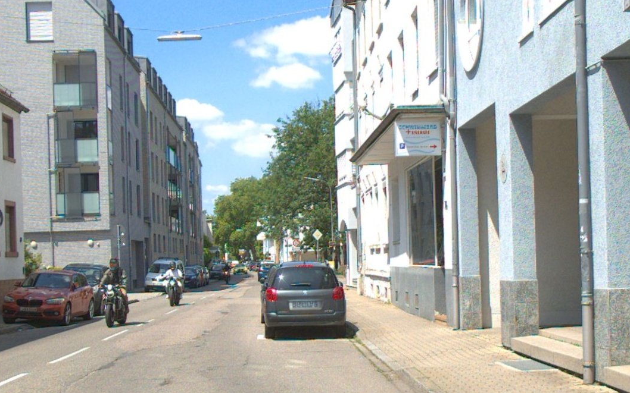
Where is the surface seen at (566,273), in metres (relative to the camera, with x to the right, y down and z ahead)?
(4.87, 1.42, 18.52)

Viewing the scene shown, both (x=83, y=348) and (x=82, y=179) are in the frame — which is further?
(x=82, y=179)

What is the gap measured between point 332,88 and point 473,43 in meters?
26.2

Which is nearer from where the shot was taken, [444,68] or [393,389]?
[393,389]

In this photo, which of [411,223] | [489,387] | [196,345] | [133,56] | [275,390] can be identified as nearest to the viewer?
[489,387]

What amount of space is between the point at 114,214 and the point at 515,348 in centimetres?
4251

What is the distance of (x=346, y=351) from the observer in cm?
1671

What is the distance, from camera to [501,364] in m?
12.8

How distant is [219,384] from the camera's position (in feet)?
40.4

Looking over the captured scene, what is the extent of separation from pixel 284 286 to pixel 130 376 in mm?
6119

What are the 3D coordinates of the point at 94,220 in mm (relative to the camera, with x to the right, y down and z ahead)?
(-11858, 1241, 51995)

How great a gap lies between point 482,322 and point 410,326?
246 cm

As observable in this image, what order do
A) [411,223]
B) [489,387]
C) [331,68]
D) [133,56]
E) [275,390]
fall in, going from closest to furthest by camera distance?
[489,387] → [275,390] → [411,223] → [331,68] → [133,56]

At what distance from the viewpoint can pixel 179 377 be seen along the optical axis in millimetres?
13253

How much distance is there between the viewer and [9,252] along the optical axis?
33805 millimetres

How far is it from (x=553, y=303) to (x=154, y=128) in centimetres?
5935

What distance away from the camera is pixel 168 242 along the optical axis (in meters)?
79.6

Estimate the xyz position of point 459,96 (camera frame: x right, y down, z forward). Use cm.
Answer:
(270, -178, 1810)

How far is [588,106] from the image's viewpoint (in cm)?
1070

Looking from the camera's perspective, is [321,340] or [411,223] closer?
[321,340]

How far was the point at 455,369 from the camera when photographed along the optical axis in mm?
12563

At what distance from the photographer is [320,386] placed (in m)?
12.1

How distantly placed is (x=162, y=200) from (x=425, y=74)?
58254 mm
